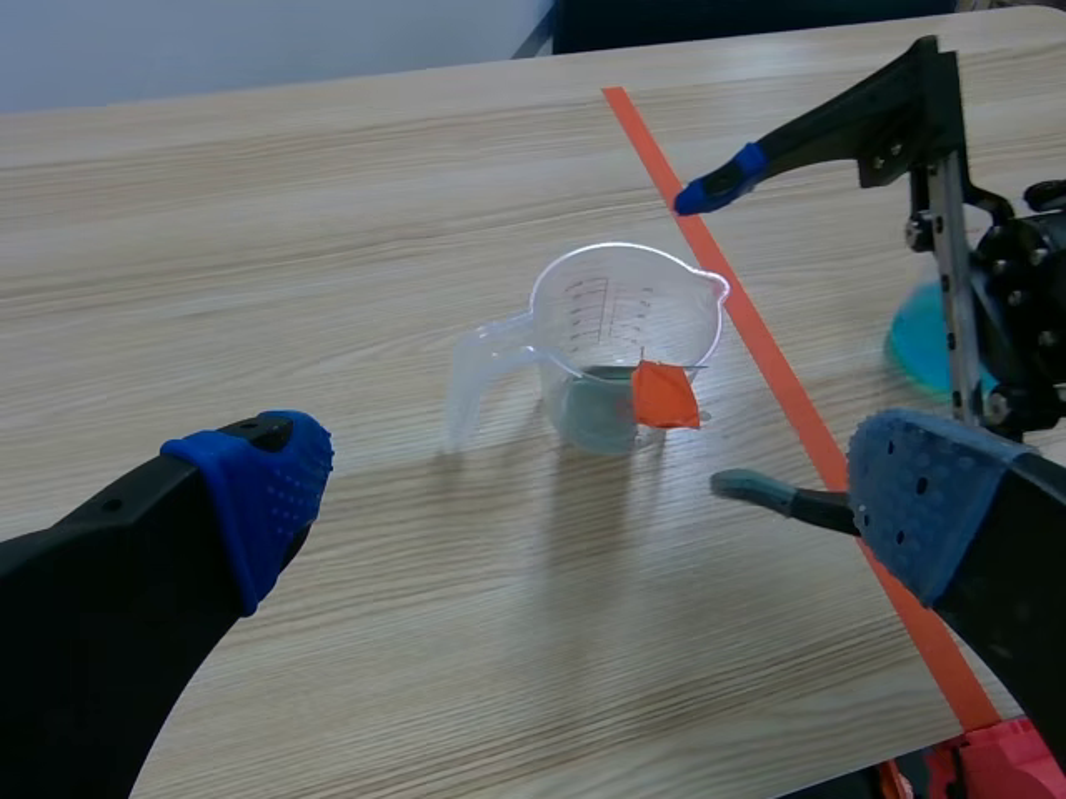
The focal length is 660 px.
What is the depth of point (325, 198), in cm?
48.8
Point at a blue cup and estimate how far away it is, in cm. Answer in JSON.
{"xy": [920, 340], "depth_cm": 39.5}
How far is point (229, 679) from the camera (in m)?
0.307
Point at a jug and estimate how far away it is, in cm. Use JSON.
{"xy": [627, 343], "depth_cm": 39.3}
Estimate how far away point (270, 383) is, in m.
0.398
